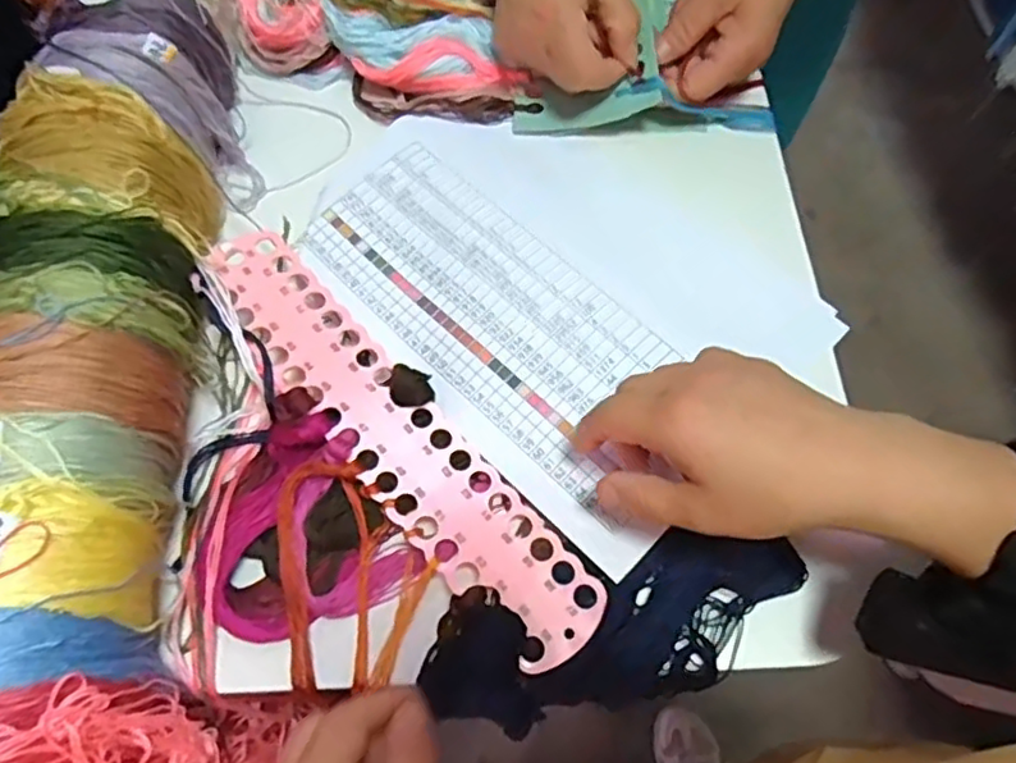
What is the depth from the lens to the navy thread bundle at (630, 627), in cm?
36.2
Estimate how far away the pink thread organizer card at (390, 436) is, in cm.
39.1
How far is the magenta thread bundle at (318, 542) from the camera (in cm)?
37.5
